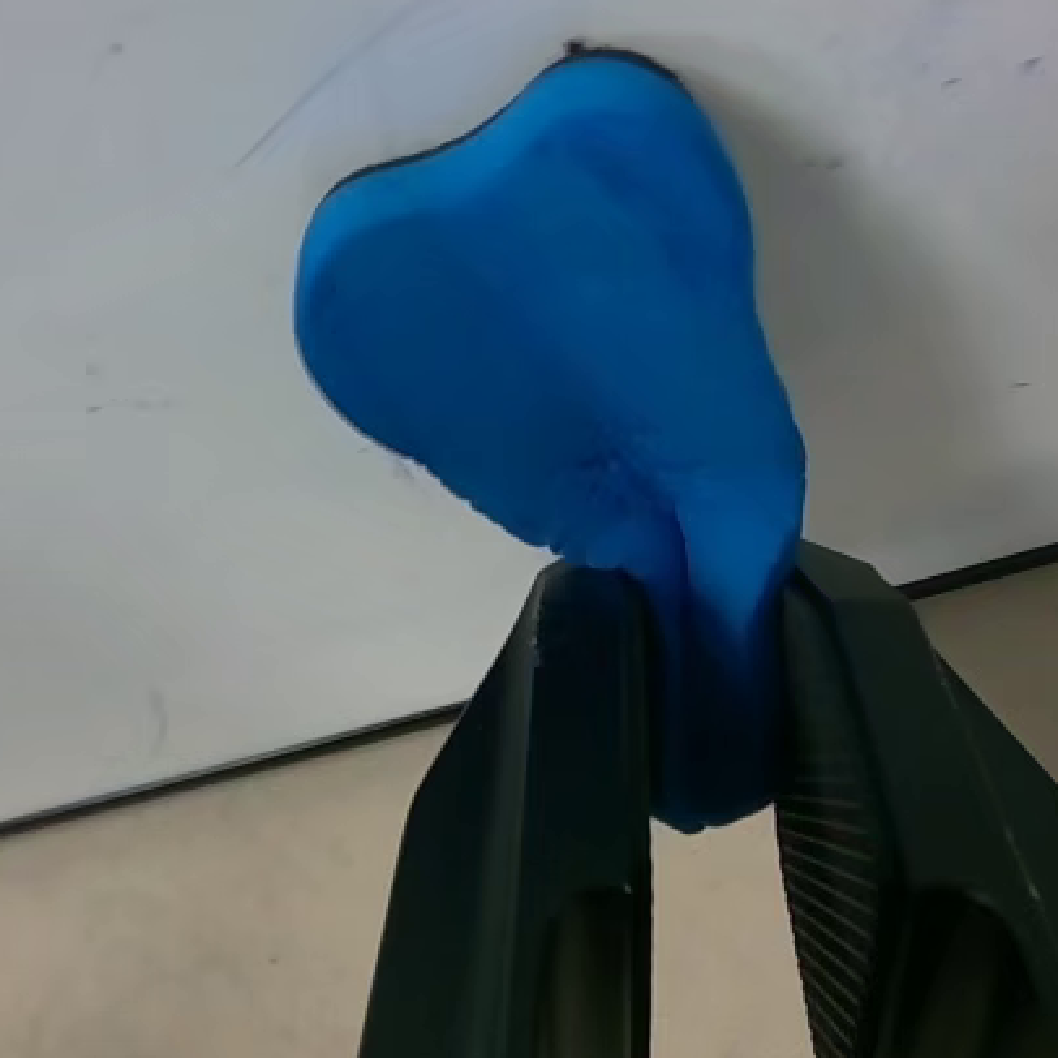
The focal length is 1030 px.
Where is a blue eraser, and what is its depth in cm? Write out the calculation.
Location: (525, 295)
Edge pixels: (453, 144), (776, 731)
Span in pixels = √((776 − 453)² + (731 − 144)²) = 670 px
Actual span ≈ 5.4 cm
Depth = focal length × actual span ÷ span in pixels = 1030 × 5.4 ÷ 670 = 8.3 cm
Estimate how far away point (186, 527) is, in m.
0.11
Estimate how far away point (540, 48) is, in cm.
7.9
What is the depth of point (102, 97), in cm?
7.8
